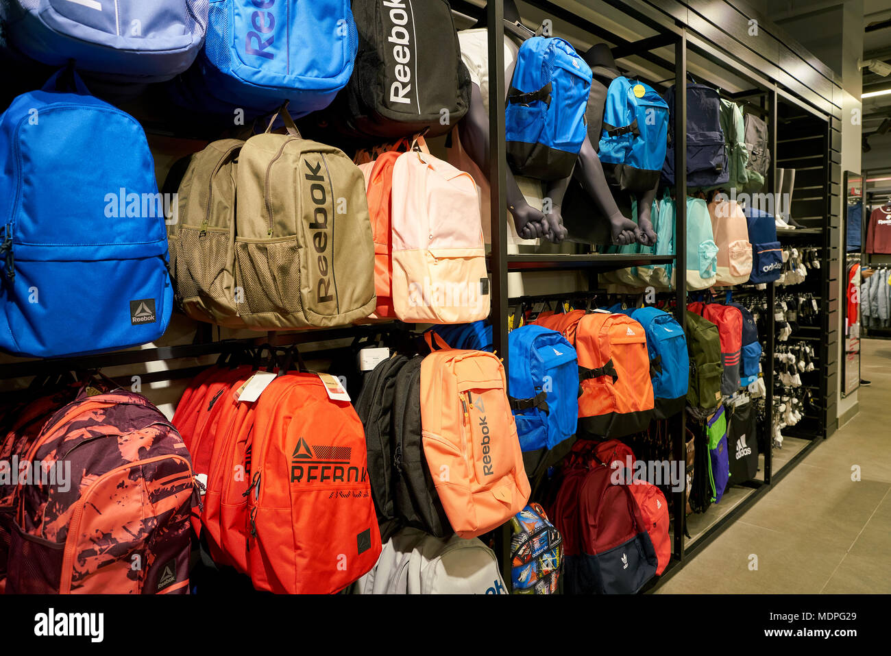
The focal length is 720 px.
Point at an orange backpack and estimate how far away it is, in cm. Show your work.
Location: (309, 491)
Endpoints: (302, 373), (314, 593)
Apparent size = sqrt((314 - 302)^2 + (593 - 373)^2) = 220 px
Physical size: about 46.5 cm
Depth = focal length * physical size / apparent size = 720 * 46.5 / 220 = 152.2 cm
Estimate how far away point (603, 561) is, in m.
2.42
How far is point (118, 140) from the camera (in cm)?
139.4
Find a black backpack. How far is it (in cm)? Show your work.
Location: (412, 457)
Endpoints: (406, 362), (423, 530)
Apparent size = sqrt((423 - 406)^2 + (530 - 362)^2) = 169 px
Physical size: about 41.2 cm
Depth = focal length * physical size / apparent size = 720 * 41.2 / 169 = 175.5 cm
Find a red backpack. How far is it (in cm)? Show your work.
Location: (104, 502)
Endpoints: (74, 591), (140, 397)
Apparent size = sqrt((140 - 74)^2 + (591 - 397)^2) = 205 px
Physical size: about 37.9 cm
Depth = focal length * physical size / apparent size = 720 * 37.9 / 205 = 133.1 cm
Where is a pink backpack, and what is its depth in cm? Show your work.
Location: (436, 242)
Endpoints: (422, 140), (447, 322)
Apparent size = sqrt((447 - 422)^2 + (322 - 140)^2) = 184 px
Physical size: about 45.2 cm
Depth = focal length * physical size / apparent size = 720 * 45.2 / 184 = 176.9 cm
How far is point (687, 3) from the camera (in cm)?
279.1
